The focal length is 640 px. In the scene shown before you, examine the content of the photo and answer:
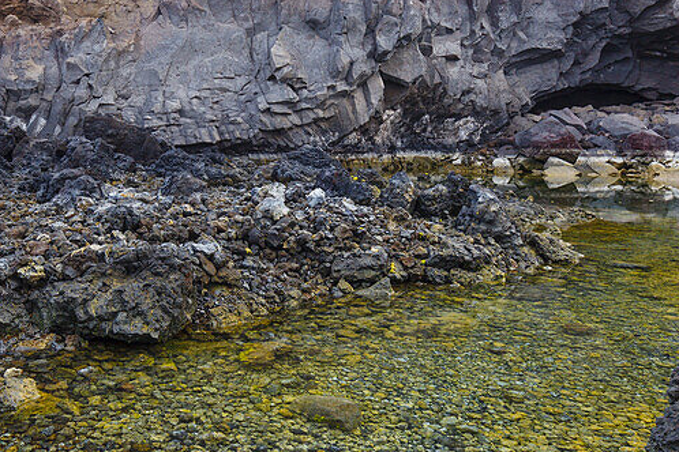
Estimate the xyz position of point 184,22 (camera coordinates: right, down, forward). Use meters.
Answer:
(-6.19, -8.16, 24.23)

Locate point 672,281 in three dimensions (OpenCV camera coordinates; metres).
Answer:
(5.25, 0.79, 12.37)

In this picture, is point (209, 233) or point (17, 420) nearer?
point (17, 420)

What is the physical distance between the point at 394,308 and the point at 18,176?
1032cm

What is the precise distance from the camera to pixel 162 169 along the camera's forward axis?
17.6 meters

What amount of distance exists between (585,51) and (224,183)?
25205mm

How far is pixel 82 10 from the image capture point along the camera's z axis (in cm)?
2345

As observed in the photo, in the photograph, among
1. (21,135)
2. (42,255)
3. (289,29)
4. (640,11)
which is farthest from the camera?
(640,11)

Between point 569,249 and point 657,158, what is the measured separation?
1687cm

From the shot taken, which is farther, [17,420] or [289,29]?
[289,29]

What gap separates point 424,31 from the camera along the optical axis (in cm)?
2865

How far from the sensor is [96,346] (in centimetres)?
730

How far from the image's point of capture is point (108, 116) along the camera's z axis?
71.0 feet

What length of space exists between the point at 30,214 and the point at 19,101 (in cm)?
1379

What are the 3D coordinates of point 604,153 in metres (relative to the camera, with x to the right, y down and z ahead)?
(10.47, -3.24, 29.58)

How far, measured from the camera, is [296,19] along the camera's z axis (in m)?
25.3

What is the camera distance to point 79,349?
23.5 feet

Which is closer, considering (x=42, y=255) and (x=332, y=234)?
(x=42, y=255)

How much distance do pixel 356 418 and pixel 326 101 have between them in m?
20.6

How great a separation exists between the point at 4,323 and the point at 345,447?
4.19 m

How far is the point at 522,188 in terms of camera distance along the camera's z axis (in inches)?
978

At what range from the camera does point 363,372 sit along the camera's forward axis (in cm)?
740

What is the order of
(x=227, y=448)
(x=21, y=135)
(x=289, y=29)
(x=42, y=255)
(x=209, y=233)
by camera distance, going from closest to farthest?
1. (x=227, y=448)
2. (x=42, y=255)
3. (x=209, y=233)
4. (x=21, y=135)
5. (x=289, y=29)
